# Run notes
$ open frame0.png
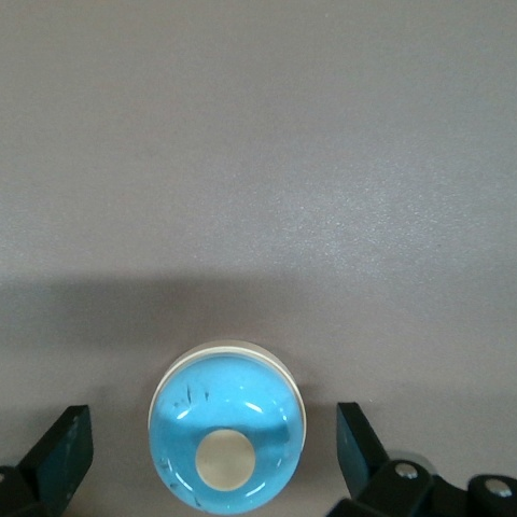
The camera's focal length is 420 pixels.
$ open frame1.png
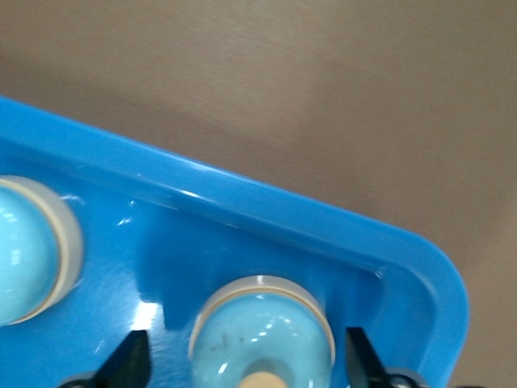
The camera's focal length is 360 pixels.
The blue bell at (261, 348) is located 36 mm from the end effector's fingertips.
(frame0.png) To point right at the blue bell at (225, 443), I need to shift 5 mm right and 0 mm down.
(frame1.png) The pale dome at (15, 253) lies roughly 99 mm from the fingertips.
